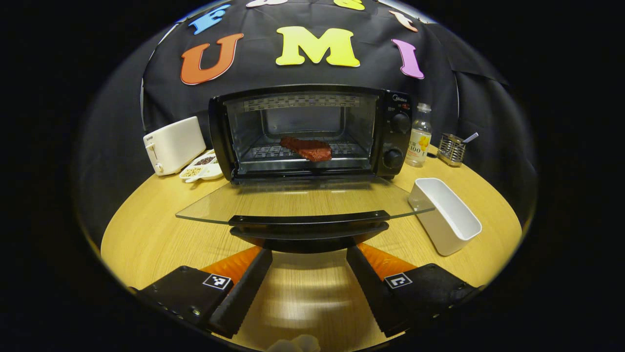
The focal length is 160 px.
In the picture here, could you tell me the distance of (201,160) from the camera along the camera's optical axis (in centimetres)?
36.6

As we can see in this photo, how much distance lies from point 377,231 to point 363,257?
2.9cm

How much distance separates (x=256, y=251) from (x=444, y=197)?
0.896 feet

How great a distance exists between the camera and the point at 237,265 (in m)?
0.091

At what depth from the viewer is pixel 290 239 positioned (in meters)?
0.096

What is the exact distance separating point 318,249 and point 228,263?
0.073m

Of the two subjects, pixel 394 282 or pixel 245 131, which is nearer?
pixel 394 282

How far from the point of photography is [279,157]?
0.881ft

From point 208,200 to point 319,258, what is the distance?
22.6 centimetres

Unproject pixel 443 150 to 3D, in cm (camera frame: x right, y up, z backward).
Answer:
(40.8, 10.2, -34.5)

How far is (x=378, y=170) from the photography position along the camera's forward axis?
248mm

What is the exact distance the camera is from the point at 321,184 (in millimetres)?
274

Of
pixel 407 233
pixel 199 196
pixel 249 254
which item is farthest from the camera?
pixel 199 196

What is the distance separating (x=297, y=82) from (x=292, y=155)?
0.386 metres

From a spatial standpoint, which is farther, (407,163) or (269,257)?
(407,163)

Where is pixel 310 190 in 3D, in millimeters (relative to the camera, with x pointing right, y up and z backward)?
(0, -21, -261)

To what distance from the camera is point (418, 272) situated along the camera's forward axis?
0.063 metres

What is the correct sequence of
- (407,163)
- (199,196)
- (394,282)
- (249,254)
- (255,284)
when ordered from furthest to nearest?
(407,163) → (199,196) → (249,254) → (255,284) → (394,282)

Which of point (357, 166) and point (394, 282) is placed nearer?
point (394, 282)

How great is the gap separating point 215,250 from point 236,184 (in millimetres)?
158

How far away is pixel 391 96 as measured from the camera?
0.576ft

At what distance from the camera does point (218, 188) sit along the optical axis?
275 millimetres

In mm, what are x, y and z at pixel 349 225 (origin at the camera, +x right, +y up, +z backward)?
(26, -35, -100)
